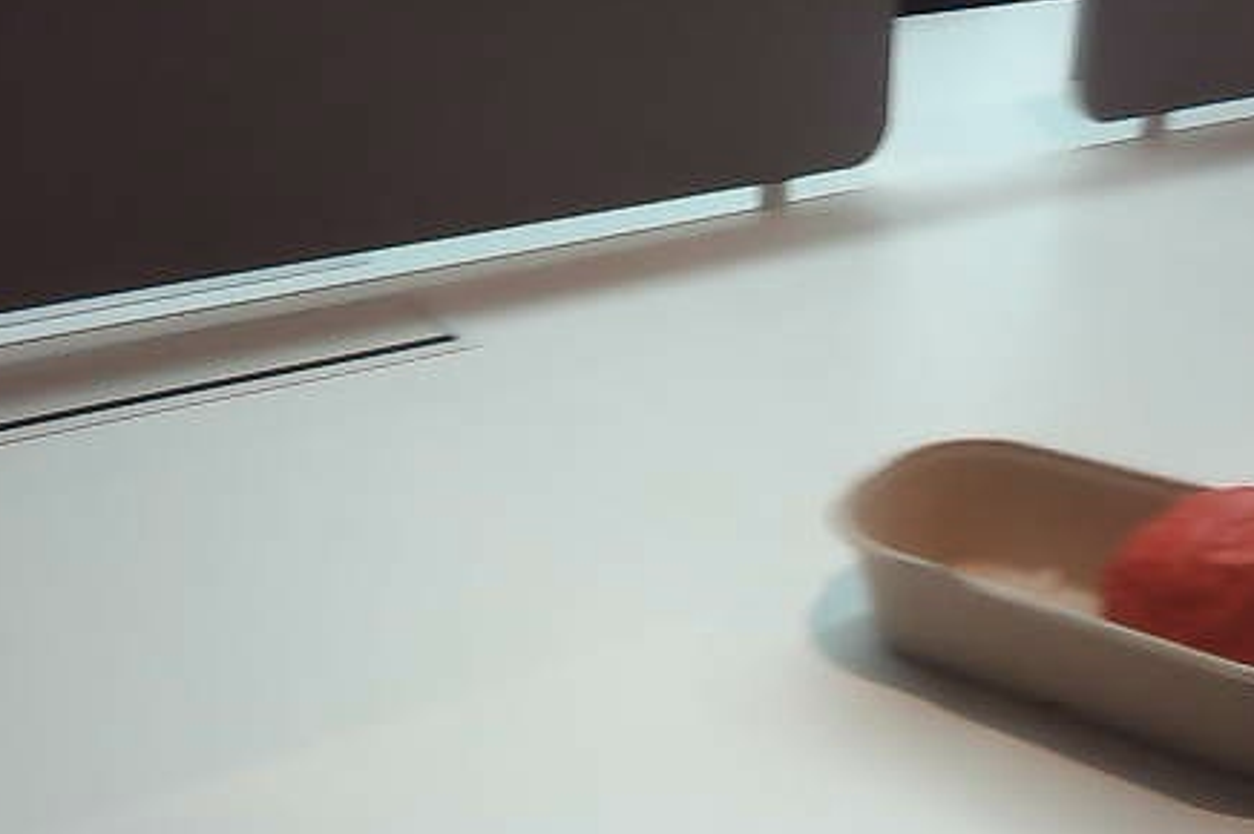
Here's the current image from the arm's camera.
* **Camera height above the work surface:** 10.2in
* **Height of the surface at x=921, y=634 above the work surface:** 0.6in
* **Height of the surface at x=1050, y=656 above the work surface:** 1.1in
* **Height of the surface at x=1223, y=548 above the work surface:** 2.8in
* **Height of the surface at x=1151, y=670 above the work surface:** 1.4in
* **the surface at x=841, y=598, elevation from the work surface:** 0.0in
